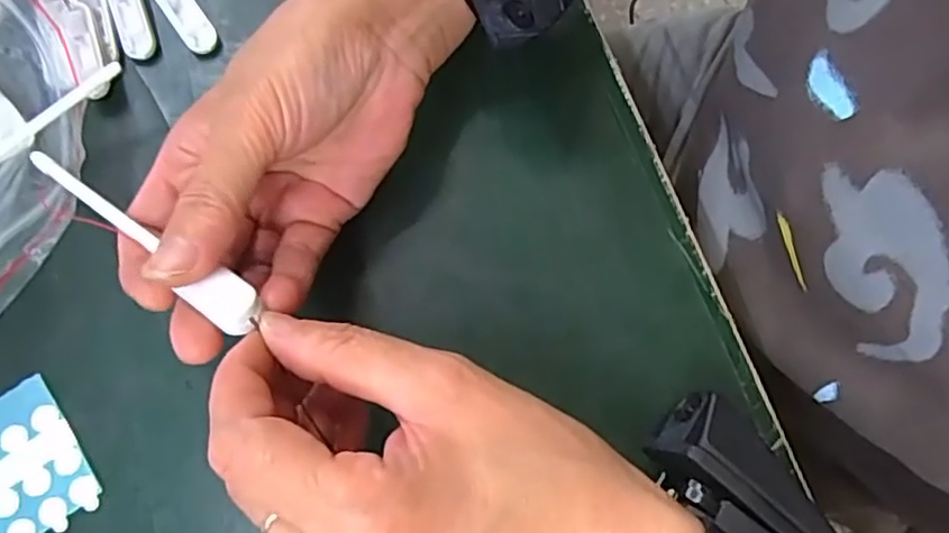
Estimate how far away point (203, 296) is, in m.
0.25
